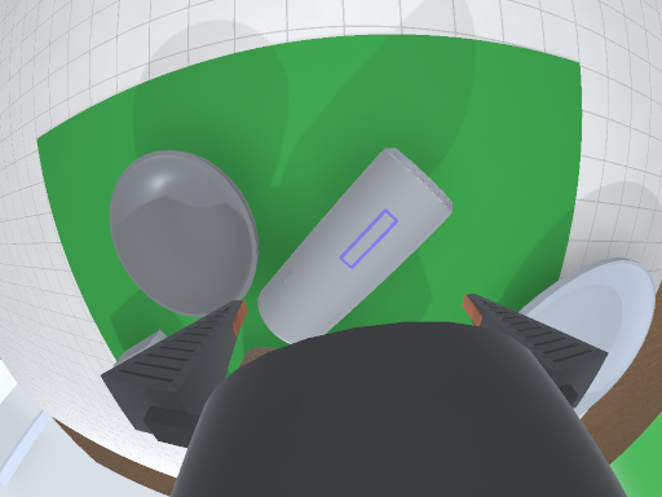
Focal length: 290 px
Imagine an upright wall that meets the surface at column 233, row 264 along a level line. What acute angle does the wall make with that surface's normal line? 37°
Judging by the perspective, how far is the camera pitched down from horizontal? 66°
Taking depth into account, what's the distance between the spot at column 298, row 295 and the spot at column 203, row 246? 96 mm
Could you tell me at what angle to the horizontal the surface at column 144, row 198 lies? 44°
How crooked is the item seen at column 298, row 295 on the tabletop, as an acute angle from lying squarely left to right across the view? 51°
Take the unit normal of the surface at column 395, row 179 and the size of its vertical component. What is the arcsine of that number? 54°
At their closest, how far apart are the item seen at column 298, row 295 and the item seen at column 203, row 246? 9 mm
